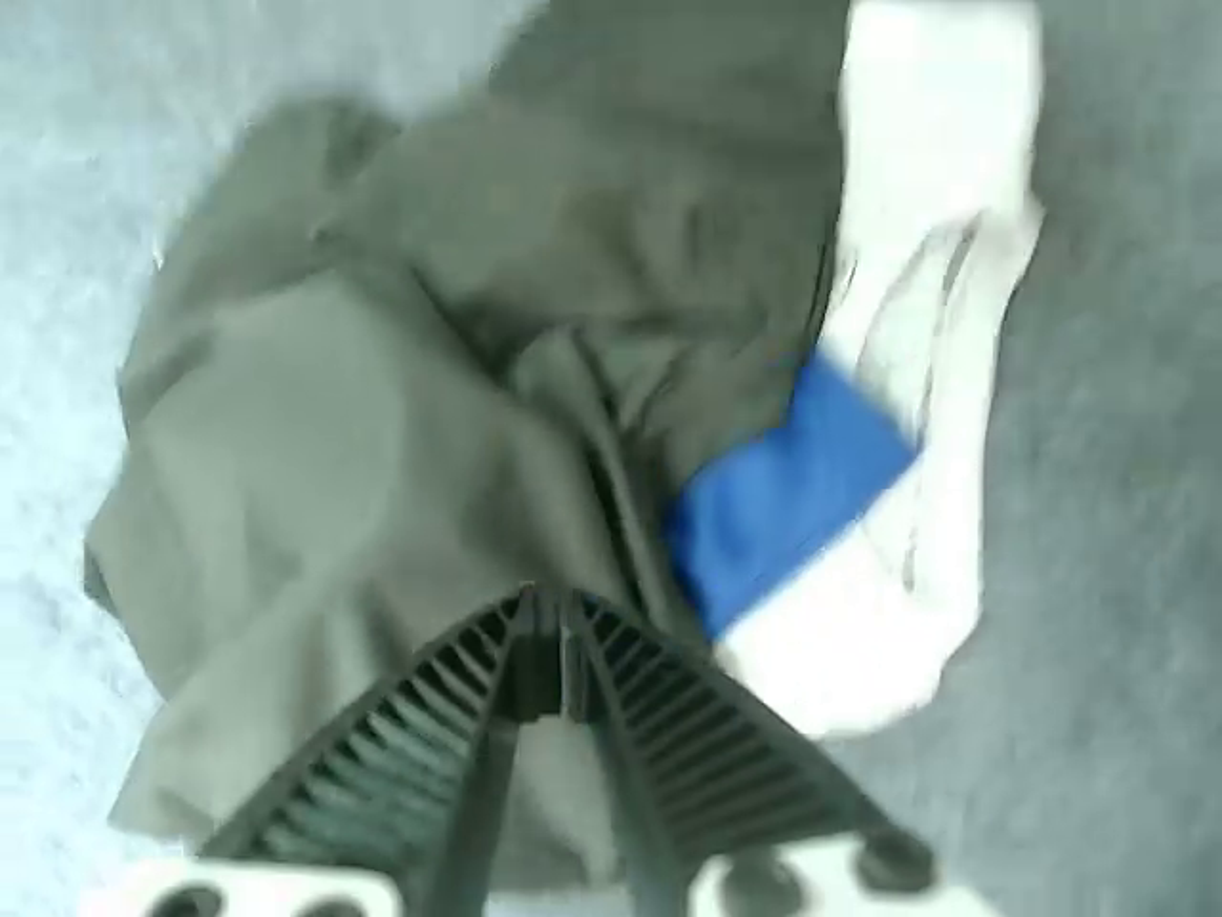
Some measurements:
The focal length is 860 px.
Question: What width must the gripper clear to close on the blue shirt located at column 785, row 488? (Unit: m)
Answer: My estimate is 0.040 meters.

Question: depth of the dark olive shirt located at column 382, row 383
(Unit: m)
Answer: Around 0.233 meters.

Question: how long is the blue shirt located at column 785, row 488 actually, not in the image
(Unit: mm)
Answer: 78 millimeters, roughly.

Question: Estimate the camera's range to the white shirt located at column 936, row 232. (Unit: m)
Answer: Around 0.254 meters.

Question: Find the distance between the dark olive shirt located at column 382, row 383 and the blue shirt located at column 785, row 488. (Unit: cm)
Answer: The distance is about 11.9 centimeters.

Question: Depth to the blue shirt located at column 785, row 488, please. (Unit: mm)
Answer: Looks like 255 millimeters.

